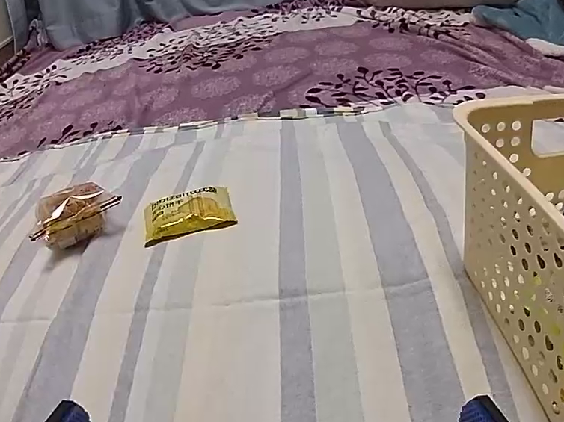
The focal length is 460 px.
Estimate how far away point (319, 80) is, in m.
0.79
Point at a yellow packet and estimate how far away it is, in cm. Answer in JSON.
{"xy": [203, 208], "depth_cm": 36.2}
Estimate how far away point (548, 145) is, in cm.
41.5
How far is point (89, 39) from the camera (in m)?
1.31
